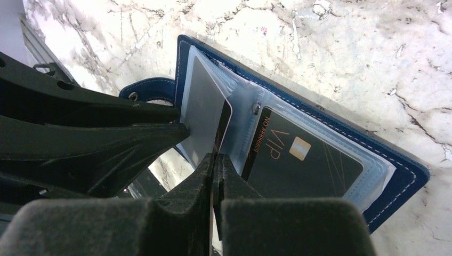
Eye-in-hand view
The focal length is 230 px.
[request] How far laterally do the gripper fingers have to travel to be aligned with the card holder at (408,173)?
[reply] Maybe 0.08 m to the right.
